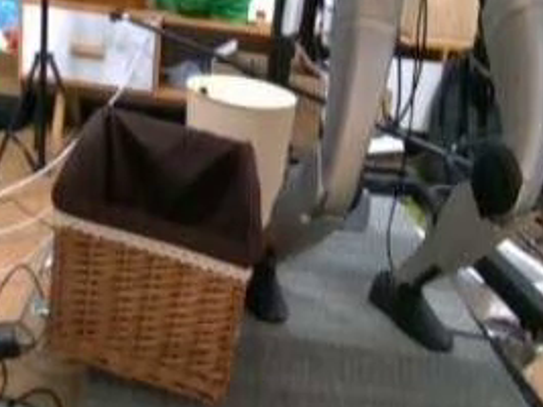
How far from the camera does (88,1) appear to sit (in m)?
2.205

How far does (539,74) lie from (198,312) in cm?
60.3

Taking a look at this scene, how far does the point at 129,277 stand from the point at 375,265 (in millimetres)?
755

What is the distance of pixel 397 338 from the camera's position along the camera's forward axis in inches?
51.02

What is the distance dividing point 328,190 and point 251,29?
128.9cm

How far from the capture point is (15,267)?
1.514 meters

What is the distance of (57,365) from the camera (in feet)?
4.072

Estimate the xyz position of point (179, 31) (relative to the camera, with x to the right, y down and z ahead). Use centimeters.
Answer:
(-32.3, -44.7, 226.8)

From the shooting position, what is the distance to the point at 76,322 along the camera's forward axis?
0.984 metres

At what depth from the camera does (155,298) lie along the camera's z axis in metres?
0.976

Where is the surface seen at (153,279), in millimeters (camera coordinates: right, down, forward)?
(-178, 85, 967)

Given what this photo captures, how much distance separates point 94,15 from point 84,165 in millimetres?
1257

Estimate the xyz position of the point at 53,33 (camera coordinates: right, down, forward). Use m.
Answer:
(-0.753, -0.440, 2.203)

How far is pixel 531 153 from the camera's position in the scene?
1.104m

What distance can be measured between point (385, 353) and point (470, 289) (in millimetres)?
433

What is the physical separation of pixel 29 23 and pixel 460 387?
66.67 inches

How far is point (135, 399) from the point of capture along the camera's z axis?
998 millimetres

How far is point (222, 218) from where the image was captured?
52.25 inches
